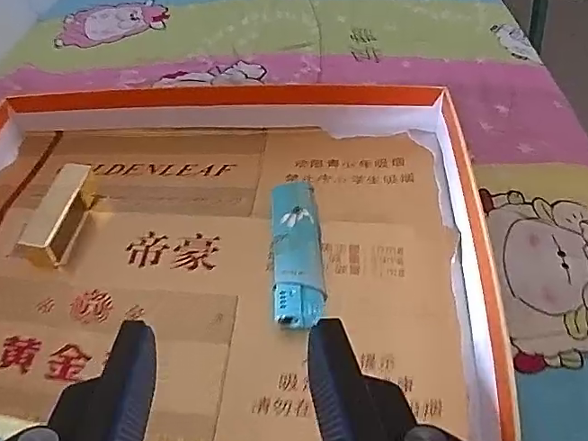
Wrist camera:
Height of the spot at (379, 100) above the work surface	24 mm
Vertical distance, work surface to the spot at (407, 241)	0 mm
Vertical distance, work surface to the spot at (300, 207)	18 mm
